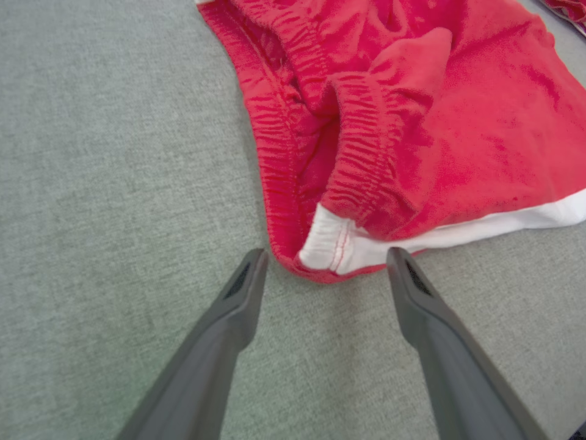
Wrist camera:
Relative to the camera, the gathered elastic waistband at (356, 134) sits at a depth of 0.09 metres.
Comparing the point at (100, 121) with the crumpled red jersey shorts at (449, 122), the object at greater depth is the crumpled red jersey shorts at (449, 122).
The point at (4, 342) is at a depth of 0.09 metres.
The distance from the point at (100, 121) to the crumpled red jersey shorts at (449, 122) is 0.16 metres.
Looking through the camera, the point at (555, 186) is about 0.15 metres away.
